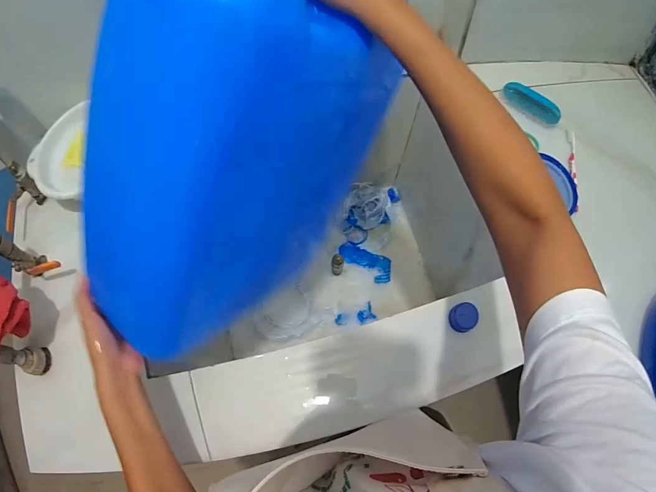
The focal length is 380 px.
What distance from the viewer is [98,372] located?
329 mm

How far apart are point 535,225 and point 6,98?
79.8cm

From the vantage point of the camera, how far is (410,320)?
1.635 feet

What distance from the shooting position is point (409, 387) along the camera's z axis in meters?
0.47

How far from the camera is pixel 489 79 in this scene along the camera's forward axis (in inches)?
25.79

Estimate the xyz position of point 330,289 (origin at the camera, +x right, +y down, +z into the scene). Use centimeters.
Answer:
(0.7, 10.3, 91.5)

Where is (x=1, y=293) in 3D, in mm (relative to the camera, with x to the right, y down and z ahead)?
(-420, 60, 359)

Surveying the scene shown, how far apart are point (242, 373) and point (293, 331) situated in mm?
412

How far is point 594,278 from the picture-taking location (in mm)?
221

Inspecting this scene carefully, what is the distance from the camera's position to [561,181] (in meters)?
0.57

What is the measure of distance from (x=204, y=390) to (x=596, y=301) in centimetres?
45.3

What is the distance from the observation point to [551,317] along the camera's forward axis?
0.20m

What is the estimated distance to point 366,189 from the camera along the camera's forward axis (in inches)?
38.83

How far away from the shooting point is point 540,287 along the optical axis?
22.1cm

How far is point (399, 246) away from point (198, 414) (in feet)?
2.19

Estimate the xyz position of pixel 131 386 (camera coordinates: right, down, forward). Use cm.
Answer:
(-20.3, 14.7, 34.3)

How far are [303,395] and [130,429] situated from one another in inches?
8.50
